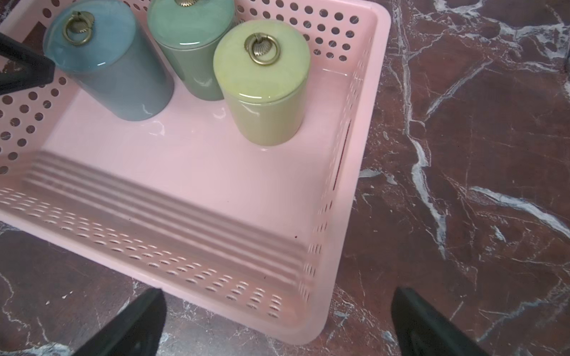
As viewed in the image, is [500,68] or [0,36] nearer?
[0,36]

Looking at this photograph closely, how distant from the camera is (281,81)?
0.18 m

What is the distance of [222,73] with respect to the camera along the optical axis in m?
0.18

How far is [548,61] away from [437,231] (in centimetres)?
24.9

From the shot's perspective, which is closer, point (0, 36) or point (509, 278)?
point (0, 36)

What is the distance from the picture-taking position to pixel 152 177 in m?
0.25

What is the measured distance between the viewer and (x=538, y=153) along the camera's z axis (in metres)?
0.26

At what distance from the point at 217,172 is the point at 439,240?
229mm

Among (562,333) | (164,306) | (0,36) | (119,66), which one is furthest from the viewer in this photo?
(562,333)

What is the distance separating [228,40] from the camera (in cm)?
19.0

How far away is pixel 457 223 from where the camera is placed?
0.24 metres

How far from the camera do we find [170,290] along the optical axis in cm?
15.1

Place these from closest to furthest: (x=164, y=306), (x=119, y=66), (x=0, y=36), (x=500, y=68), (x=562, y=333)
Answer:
(x=164, y=306)
(x=0, y=36)
(x=119, y=66)
(x=562, y=333)
(x=500, y=68)

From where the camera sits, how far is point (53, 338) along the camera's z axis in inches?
8.61

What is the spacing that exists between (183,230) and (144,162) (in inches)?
3.36

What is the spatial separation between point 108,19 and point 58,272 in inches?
8.94

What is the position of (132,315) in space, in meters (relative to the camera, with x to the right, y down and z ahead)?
(-0.049, 0.041, 0.078)

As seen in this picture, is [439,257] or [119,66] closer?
[119,66]

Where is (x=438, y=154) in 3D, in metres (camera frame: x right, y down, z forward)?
(0.163, -0.024, 0.262)

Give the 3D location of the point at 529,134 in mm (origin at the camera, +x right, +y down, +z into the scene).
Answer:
(264, -45, 268)

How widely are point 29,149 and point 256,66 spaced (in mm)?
270

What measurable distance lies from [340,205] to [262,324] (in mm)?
83

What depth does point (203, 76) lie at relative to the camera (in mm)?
234
